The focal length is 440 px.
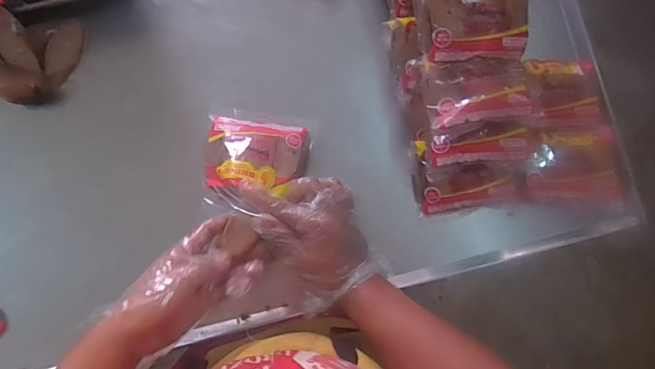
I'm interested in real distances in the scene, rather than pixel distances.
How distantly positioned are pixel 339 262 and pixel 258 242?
0.10 m

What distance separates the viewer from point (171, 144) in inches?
27.28

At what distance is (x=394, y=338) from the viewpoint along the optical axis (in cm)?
48.9

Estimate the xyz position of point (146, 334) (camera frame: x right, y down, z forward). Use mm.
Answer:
(-188, 156, 469)

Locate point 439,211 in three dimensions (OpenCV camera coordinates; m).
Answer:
(0.154, 0.037, 0.588)

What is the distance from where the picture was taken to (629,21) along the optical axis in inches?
55.86

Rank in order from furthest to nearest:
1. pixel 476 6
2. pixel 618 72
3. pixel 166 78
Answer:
pixel 618 72
pixel 166 78
pixel 476 6

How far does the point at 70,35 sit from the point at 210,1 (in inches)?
7.73

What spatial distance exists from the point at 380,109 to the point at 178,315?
0.38 metres

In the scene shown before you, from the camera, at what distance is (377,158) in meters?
0.64

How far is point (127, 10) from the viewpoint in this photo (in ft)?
2.05

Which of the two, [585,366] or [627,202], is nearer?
[627,202]

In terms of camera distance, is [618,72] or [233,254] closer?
[233,254]

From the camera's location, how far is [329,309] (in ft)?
1.78

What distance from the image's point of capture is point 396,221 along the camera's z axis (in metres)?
0.63

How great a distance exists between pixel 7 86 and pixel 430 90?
0.56 meters

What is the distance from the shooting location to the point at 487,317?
4.453 feet

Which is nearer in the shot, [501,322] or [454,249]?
[454,249]

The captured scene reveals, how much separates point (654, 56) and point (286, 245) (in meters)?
1.56

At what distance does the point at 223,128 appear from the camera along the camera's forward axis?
59.6 cm

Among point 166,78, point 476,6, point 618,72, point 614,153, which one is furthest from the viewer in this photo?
point 618,72

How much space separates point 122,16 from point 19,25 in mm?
125

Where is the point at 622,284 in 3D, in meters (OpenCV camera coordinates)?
(0.974, 0.329, 1.395)
